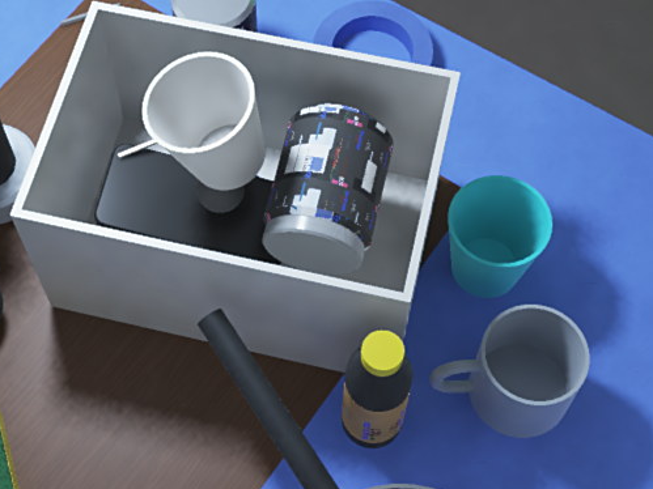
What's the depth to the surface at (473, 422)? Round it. 1.03 m
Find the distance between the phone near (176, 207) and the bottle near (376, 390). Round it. 0.24 m
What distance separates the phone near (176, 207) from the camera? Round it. 1.03 m
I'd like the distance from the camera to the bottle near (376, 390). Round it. 0.91 m
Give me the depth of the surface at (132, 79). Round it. 1.09 m
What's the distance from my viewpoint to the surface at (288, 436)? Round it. 0.91 m
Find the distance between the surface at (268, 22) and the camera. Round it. 1.20 m
